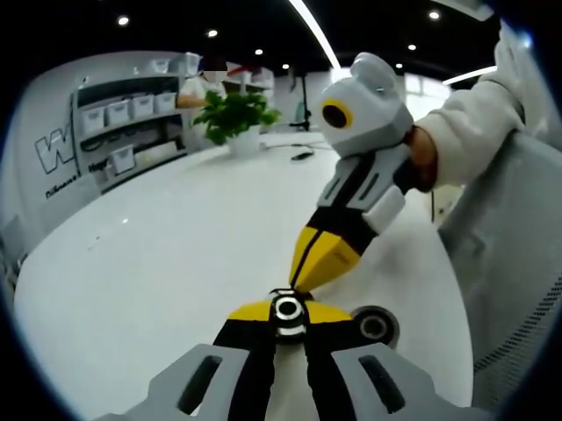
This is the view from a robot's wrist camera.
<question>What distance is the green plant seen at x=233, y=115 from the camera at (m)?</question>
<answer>Around 0.622 m</answer>
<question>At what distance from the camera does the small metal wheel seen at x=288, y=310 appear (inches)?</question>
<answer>Around 4.7 in</answer>
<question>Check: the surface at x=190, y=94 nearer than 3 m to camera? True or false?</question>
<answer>True</answer>
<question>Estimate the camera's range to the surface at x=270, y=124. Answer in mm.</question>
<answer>Around 700 mm</answer>
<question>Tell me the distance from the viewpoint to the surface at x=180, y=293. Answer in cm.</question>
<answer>Around 15.3 cm</answer>
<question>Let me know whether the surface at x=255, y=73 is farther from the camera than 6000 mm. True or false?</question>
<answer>False</answer>
